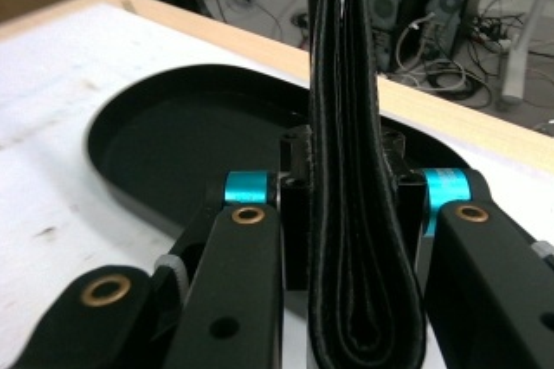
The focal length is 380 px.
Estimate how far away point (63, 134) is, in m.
0.320
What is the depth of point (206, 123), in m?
0.326
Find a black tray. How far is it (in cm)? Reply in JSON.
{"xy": [193, 127], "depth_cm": 32.2}
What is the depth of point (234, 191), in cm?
9.0
